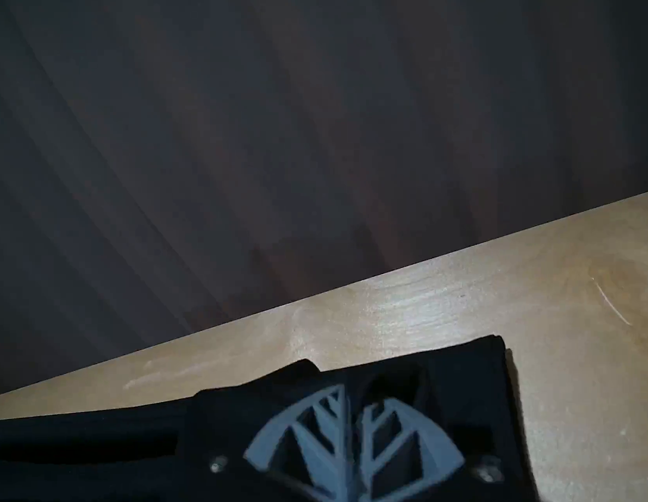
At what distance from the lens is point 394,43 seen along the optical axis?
66.7 centimetres

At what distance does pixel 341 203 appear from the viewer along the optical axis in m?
0.864

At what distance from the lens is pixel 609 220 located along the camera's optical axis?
21.3 centimetres

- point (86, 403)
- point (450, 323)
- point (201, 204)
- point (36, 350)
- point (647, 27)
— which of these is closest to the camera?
point (450, 323)

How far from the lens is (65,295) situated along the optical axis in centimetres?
114.2

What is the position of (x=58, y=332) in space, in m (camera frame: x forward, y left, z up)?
(1.256, 0.928, -0.270)

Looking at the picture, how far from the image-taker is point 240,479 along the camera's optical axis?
0.071 m

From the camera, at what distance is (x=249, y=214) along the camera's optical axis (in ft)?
2.995

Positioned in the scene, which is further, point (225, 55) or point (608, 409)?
point (225, 55)

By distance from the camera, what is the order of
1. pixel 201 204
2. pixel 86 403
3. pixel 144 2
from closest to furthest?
pixel 86 403 < pixel 144 2 < pixel 201 204

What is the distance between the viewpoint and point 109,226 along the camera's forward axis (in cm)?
97.3

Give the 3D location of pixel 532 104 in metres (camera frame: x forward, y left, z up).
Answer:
(0.667, -0.384, 0.279)

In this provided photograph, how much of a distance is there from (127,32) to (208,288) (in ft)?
2.062

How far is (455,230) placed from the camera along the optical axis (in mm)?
853

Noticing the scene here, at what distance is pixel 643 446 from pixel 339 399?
0.120 metres

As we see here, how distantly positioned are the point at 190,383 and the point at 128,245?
82.9 cm

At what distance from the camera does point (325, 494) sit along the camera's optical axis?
6.8 cm

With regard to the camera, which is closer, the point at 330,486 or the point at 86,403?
the point at 330,486

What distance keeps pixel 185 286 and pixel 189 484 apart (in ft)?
3.435

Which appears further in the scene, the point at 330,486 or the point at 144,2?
the point at 144,2

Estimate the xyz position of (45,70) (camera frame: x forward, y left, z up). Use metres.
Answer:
(0.771, 0.611, 0.401)

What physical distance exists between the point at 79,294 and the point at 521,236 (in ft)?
4.152
